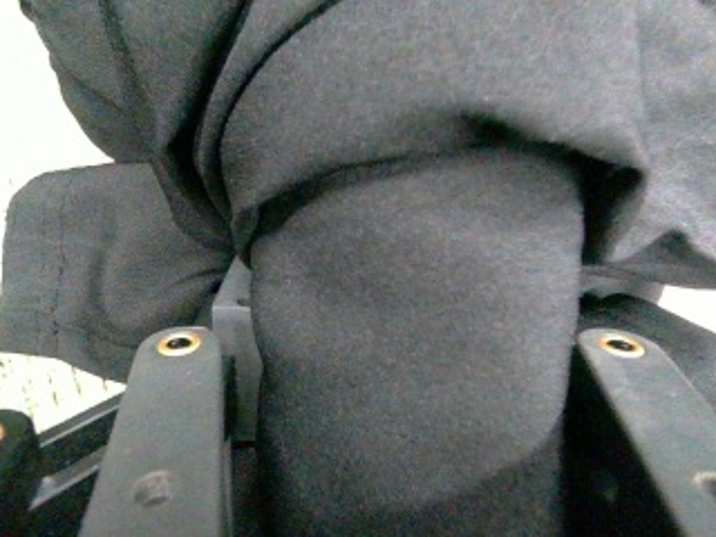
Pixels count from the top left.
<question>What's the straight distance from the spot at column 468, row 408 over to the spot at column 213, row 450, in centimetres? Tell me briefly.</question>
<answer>~3.4 cm</answer>
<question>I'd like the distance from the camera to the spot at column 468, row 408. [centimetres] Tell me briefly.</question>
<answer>Depth: 6.7 cm.</answer>
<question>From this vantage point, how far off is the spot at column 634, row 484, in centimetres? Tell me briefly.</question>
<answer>About 5.6 cm from the camera.</answer>
